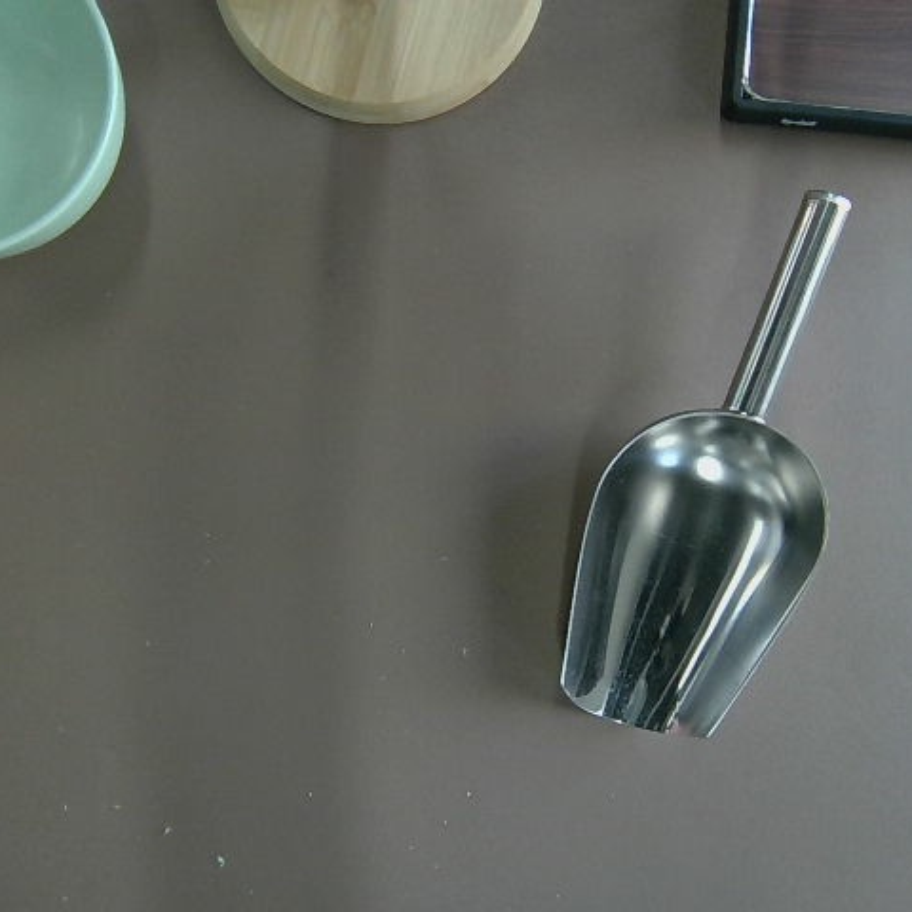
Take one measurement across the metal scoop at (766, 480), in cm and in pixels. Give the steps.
True span ≈ 8.0 cm
Endpoints: (655, 423), (826, 511)
Span in the image = √((826 − 655)² + (511 − 423)²) = 192 px
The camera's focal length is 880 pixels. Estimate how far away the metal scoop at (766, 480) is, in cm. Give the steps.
Distance = focal length × true span ÷ span in the image = 880 × 8.0 ÷ 192 = 36.7 cm
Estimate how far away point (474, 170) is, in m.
0.397
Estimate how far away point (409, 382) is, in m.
0.394
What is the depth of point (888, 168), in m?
0.404
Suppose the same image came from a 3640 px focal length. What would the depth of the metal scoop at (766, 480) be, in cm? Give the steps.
Distance = focal length × true span ÷ span in the image = 3640 × 8.0 ÷ 192 = 151.7 cm
